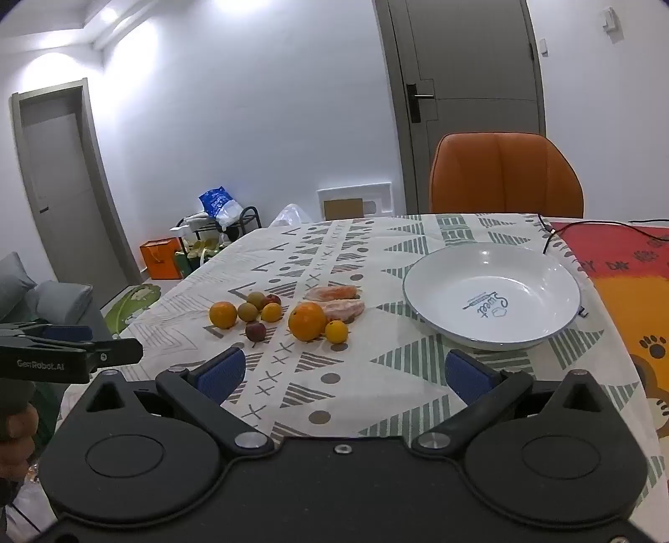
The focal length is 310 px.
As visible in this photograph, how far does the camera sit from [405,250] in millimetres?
494

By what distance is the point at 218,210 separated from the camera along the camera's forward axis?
191.1cm

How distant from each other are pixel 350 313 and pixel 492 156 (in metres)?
0.703

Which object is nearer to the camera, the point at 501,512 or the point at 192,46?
the point at 501,512

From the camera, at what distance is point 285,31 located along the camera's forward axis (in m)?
1.420

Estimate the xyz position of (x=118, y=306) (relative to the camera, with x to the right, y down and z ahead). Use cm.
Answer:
(-190.8, 26.0, 213.7)

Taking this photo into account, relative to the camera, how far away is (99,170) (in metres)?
1.929

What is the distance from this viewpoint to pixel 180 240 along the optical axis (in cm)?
207.3

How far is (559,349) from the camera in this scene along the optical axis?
252 millimetres

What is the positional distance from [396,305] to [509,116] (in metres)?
1.625

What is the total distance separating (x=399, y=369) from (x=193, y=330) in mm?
279

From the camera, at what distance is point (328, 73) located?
1.523 meters

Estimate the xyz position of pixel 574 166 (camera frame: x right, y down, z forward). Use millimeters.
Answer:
(1101, -524, 1119)

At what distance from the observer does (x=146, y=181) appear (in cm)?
215.6

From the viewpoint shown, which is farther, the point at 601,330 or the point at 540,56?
the point at 540,56

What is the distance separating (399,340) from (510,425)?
262 mm

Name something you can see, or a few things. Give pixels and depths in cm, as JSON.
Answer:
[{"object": "empty white bowl", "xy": [422, 288], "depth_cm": 35.4}]
